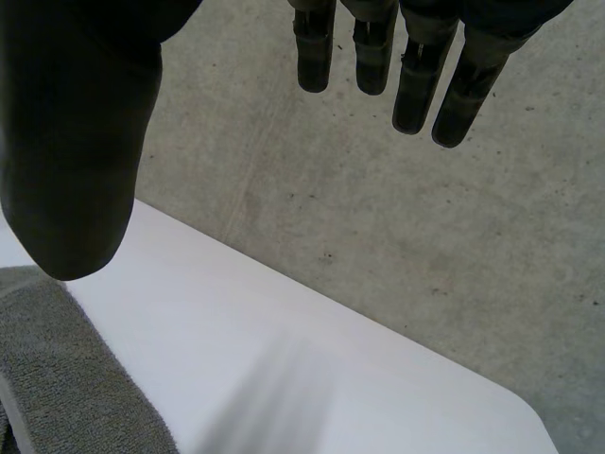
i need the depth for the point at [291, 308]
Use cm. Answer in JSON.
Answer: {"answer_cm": 64.1}
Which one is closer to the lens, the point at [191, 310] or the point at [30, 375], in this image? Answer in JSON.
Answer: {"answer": "point at [30, 375]"}
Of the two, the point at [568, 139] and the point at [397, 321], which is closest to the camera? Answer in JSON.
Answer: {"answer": "point at [568, 139]"}
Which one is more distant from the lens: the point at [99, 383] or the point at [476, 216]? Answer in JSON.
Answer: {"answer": "point at [476, 216]"}
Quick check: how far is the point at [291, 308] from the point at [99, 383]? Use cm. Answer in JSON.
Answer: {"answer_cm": 33.7}
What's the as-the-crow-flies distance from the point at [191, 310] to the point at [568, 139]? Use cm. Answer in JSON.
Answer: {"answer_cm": 62.6}
